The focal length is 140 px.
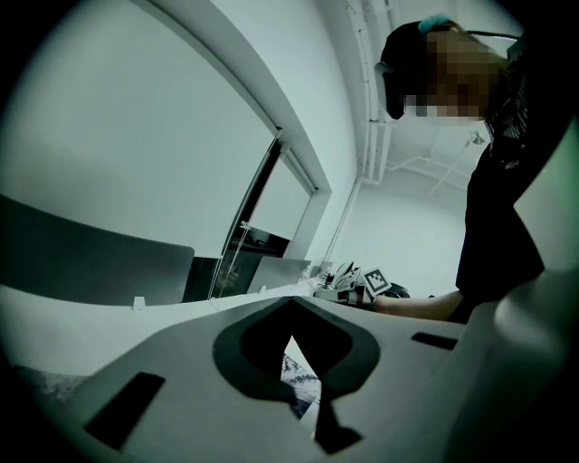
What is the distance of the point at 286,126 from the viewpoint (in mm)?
691

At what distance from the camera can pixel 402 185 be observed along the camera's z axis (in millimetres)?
2119

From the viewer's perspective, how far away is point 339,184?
1529 millimetres

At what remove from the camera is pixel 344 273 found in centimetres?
152.6

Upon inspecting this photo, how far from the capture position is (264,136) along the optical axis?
0.661 metres

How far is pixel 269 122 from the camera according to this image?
64.1 centimetres

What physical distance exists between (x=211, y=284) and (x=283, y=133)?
1035 mm

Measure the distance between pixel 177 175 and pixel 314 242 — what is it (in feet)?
4.221

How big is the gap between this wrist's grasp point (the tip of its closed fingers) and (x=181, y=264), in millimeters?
440

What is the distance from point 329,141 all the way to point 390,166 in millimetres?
1853

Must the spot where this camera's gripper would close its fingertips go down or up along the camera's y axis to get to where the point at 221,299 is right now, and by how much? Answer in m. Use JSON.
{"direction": "down", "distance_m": 0.269}

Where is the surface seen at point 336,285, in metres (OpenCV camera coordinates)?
(0.577, 0.647, 1.522)

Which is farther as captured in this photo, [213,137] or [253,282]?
[253,282]

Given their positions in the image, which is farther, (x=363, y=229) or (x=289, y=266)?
(x=363, y=229)

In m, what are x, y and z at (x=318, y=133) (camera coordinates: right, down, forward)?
(0.207, -0.670, 0.809)

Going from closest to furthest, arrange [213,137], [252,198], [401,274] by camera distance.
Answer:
[213,137], [252,198], [401,274]

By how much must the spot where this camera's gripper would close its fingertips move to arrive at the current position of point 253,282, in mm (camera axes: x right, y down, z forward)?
(-196, 225, 593)

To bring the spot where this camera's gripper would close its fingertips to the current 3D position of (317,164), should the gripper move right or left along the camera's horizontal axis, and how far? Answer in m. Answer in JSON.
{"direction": "right", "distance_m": 0.218}

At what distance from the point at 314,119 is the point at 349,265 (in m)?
1.507

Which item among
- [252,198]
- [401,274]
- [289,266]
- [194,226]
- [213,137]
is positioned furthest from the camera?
[401,274]

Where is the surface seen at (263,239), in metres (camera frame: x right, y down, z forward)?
(-0.214, 0.069, 1.164)

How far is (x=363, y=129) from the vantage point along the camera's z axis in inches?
56.63

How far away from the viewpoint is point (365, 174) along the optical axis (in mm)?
2224

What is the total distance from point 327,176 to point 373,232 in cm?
168.7

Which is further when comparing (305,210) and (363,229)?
(363,229)

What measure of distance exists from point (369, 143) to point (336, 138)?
90.0cm

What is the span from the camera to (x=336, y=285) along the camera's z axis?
1.533 m
